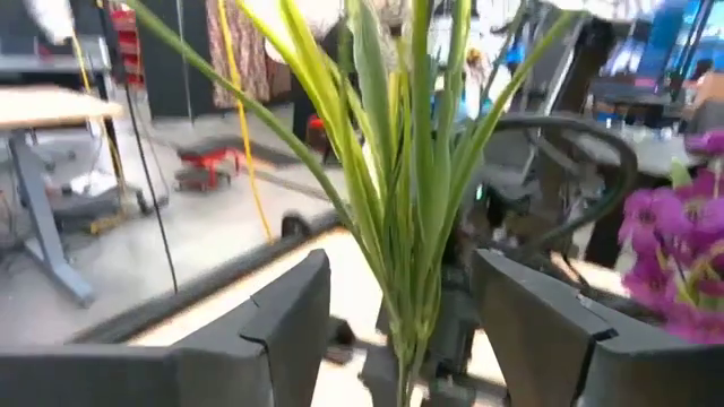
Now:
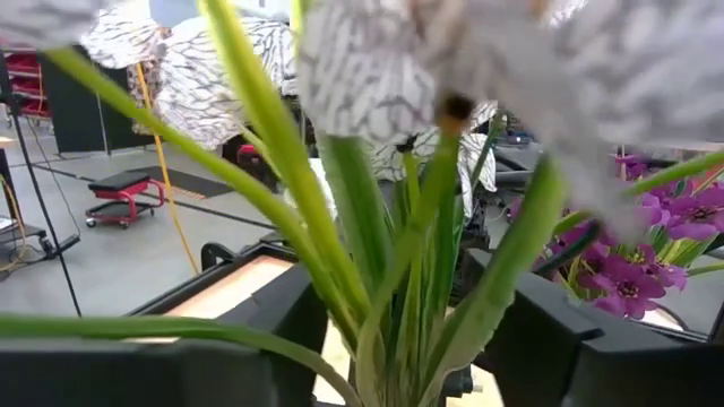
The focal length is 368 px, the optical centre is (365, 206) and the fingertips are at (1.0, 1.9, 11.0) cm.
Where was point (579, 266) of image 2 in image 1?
[701, 270]
